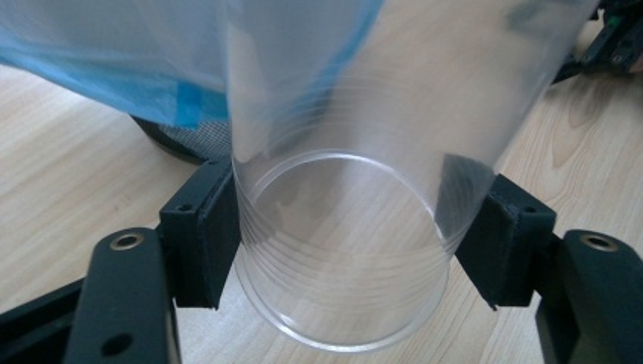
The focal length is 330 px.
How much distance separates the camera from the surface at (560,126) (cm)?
Looks like 31.7 cm.
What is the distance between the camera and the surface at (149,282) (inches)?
2.4 in, roughly.
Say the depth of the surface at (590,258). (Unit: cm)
I'd say 6.6 cm.
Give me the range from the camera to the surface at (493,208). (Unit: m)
Maybe 0.082 m.
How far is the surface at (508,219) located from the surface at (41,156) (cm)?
It's about 34.5 cm.
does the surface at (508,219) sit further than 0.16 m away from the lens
no
